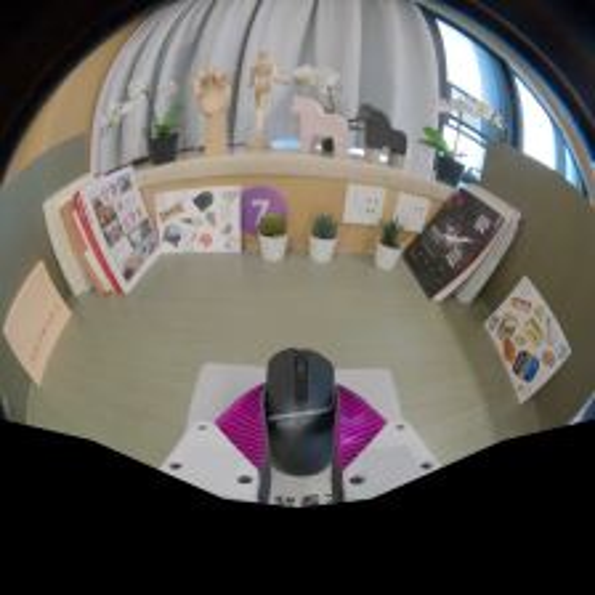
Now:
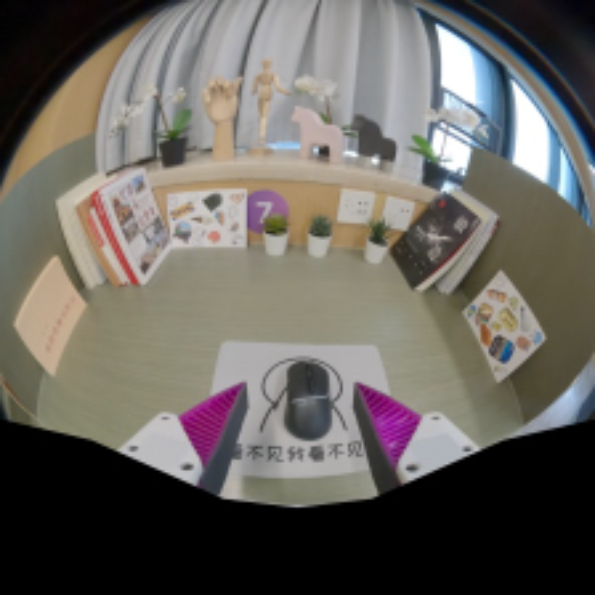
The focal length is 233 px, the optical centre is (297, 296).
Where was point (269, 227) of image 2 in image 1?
[265, 228]
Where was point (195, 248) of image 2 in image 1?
[185, 253]
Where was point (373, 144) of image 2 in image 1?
[381, 136]
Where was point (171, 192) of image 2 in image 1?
[159, 192]
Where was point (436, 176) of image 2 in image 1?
[451, 173]
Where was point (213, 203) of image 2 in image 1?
[204, 202]
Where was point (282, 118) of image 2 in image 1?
[283, 114]
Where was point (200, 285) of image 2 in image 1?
[186, 294]
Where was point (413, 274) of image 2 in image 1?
[429, 282]
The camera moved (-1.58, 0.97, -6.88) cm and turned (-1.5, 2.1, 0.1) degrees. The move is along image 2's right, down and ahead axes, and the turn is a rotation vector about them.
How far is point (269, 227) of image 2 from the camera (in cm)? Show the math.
Same point in image 1: (265, 228)
Lens distortion: small
With the camera's turn undone = (265, 228) rotated by (1.5, -2.1, -0.1) degrees = (256, 221)
Disparity in x = 256 - 269 = -13 px
Pixels from centre = 256 - 297 = -41 px
Depth = (focal length * move right - pixels from centre * move ahead) / disparity = (233 * (-1.58) - (-41) * (-6.88)) / (-13) = (-368.14 - 282.08) / (-13) = -650.22 / (-13) = 50.0 cm
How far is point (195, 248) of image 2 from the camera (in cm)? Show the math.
Same point in image 1: (185, 253)
Lens distortion: too large to triangulate
Depth ≈ 54.9 cm
